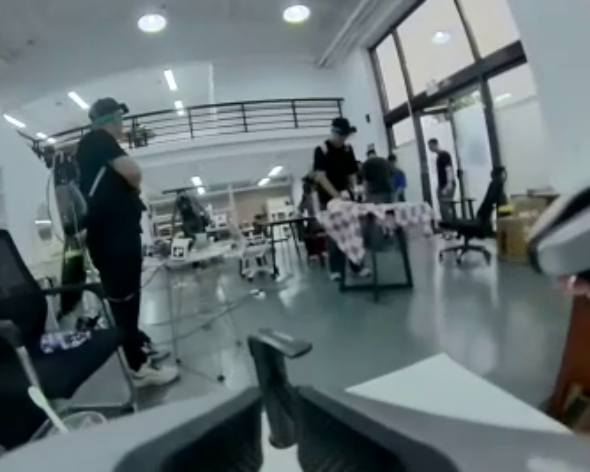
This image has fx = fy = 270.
When you look at this photo, can you tell me which of the two, the spot at (281, 312) or the spot at (181, 115), is positioned farther away from the camera that took it? Reply in plain English. Answer: The spot at (181, 115) lies farther out.
Not the pixel distance, the real one: how far is the spot at (513, 320) from the spot at (129, 78)? I need it in feet. Reply in plain English. Answer: Somewhere around 26.0 feet.
Distance between the spot at (350, 234) and the spot at (249, 108) please
I need it in feet. Reply in plain English. Answer: Estimated: 17.1 feet.
Estimate the distance from the camera to the spot at (513, 320). I need it in feet. Reply in plain English. Answer: Roughly 5.0 feet from the viewpoint.
